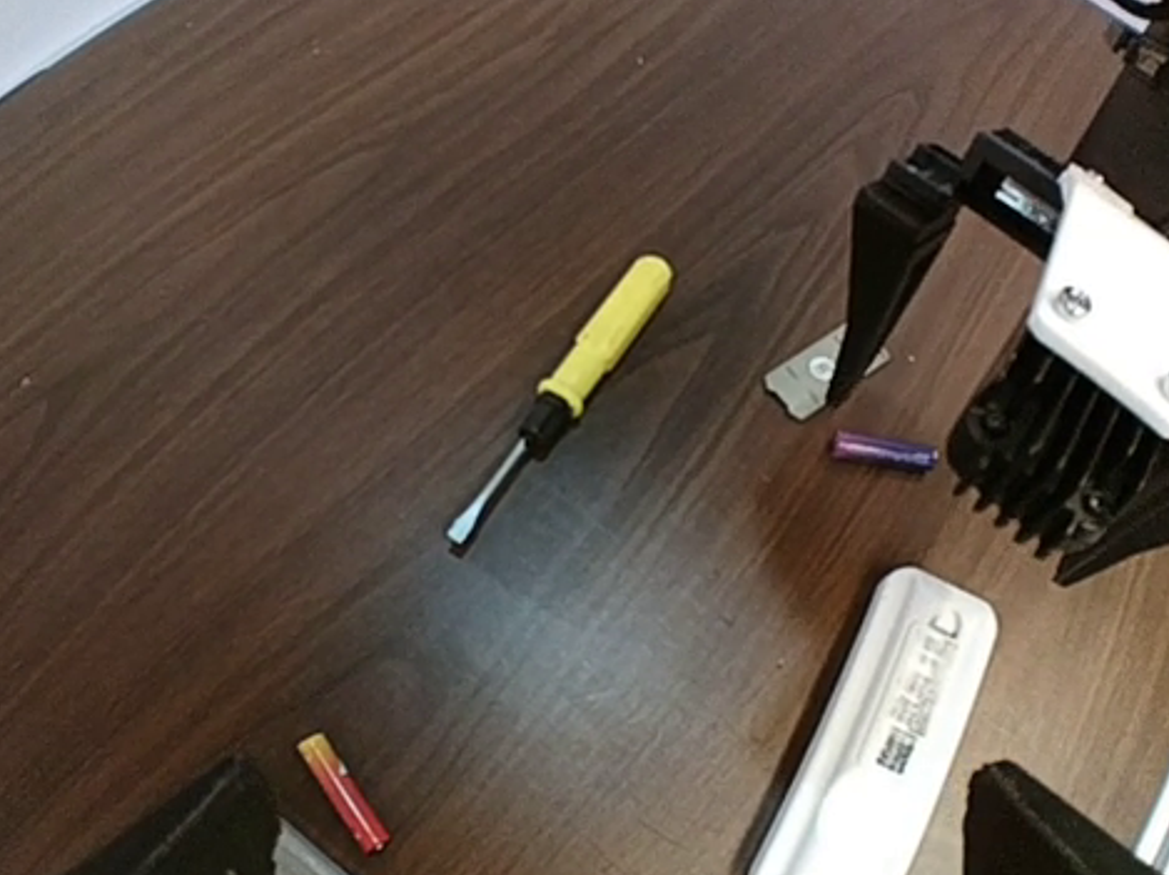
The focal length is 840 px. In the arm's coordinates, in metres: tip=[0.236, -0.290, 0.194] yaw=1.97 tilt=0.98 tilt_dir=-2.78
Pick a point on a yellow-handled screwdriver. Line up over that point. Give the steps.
Yellow-handled screwdriver: pixel (641, 290)
Where the gripper would land: (582, 835)
Offset right in the image ≈ 0.019 m
Offset up in the image ≈ 0.209 m
Image right, in the arm's axes = (cos(yaw), sin(yaw)) = (cos(1.97), sin(1.97)) = (-0.389, 0.921)
Image up, in the arm's axes = (-sin(yaw), cos(yaw)) = (-0.921, -0.389)
Move = offset right · image right + offset up · image up = 0.019 · (-0.389, 0.921) + 0.209 · (-0.921, -0.389) = (-0.200, -0.064) m
Target = tip + move = (0.236, -0.290) + (-0.200, -0.064) = (0.036, -0.354) m
Length of the move = √((-0.200)² + (-0.064)²) = 0.210 m
Lined up before the move (within 0.02 m)? 0.210 ≥ 0.02, so no
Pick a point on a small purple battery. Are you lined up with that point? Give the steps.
Small purple battery: pixel (851, 447)
Where the gripper would land: (582, 835)
Offset right in the image ≈ 0.103 m
Offset up in the image ≈ 0.146 m
Image right, in the arm's axes = (cos(yaw), sin(yaw)) = (cos(1.97), sin(1.97)) = (-0.389, 0.921)
Image up, in the arm's axes = (-sin(yaw), cos(yaw)) = (-0.921, -0.389)
Move = offset right · image right + offset up · image up = 0.103 · (-0.389, 0.921) + 0.146 · (-0.921, -0.389) = (-0.175, 0.038) m
Target = tip + move = (0.236, -0.290) + (-0.175, 0.038) = (0.061, -0.252) m
Length of the move = √((-0.175)² + 0.038²) = 0.179 m
Lined up (within 0.02 m)? 0.179 ≥ 0.02, so no
